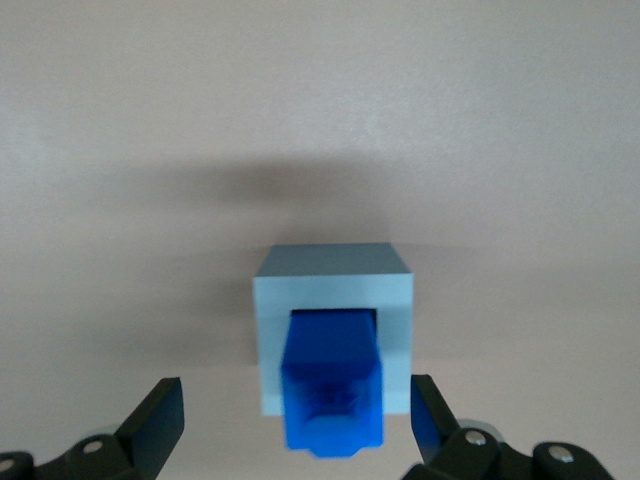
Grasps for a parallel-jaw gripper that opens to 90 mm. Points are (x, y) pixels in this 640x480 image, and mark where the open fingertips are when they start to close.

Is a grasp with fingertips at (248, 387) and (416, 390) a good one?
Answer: Yes

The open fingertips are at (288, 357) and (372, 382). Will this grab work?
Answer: No

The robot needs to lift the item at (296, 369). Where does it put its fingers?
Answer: [[244, 349], [414, 389]]

